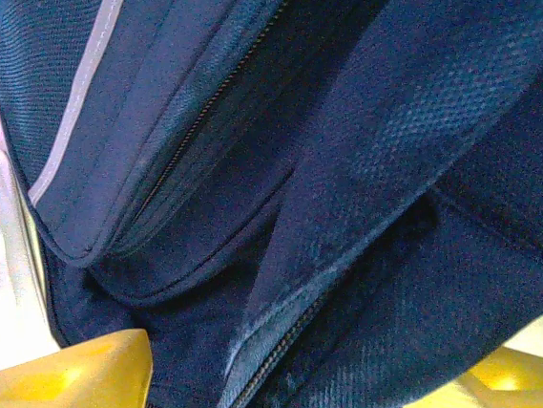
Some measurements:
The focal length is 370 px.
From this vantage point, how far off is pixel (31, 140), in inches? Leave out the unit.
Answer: 7.3
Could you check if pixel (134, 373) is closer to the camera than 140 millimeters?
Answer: yes
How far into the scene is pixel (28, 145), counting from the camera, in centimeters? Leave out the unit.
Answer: 19.0
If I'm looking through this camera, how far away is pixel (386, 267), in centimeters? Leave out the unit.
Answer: 8.3
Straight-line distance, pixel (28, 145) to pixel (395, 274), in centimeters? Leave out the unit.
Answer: 19.4
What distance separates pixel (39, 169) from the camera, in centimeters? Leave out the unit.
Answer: 18.3
